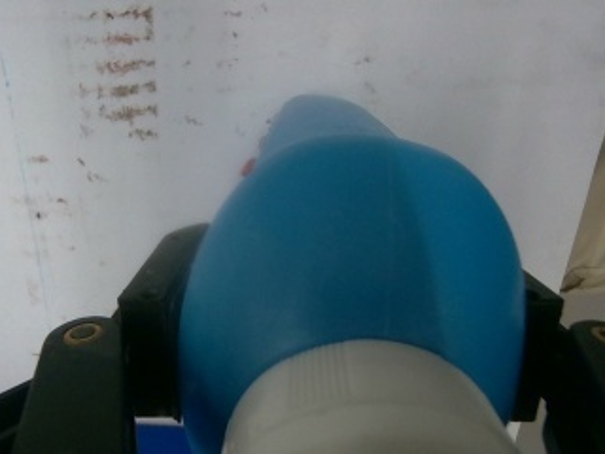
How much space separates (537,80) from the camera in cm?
20.3

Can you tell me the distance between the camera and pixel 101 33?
18.7 centimetres

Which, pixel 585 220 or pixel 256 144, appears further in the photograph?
pixel 585 220

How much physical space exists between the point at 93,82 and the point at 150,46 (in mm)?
33

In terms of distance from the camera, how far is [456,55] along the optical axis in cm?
19.8

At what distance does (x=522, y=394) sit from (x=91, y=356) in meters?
0.080

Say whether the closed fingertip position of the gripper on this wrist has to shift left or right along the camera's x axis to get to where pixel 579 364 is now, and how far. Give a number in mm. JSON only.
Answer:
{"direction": "right", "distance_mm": 42}

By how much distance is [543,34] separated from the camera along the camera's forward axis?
19.7 cm

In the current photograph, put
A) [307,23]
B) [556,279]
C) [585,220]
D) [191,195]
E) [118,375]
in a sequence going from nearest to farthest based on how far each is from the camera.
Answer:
[118,375] → [307,23] → [191,195] → [556,279] → [585,220]

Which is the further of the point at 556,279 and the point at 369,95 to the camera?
the point at 556,279

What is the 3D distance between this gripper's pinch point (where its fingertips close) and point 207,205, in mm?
115

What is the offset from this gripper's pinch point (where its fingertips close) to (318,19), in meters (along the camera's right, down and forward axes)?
(0.005, -0.104, 0.077)

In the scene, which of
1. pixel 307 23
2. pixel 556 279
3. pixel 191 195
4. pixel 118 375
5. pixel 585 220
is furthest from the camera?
pixel 585 220

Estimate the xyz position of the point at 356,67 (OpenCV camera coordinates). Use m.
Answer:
(0.025, -0.076, 0.198)

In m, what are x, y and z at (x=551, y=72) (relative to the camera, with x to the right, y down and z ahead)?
(0.118, -0.073, 0.202)

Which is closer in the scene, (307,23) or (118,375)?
(118,375)

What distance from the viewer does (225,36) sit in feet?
0.628

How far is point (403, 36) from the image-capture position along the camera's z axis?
19.5 cm

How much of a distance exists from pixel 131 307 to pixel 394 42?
17.6 cm

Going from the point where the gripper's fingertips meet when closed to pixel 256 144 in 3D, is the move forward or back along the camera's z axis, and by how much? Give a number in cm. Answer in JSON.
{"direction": "forward", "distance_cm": 9.3}

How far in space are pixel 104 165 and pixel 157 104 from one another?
0.138ft

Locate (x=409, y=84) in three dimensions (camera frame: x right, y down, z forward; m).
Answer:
(0.051, -0.069, 0.202)

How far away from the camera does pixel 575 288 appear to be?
14.03 inches

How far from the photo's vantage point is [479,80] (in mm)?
202

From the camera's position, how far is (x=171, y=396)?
0.249 feet

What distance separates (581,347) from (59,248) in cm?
23.2
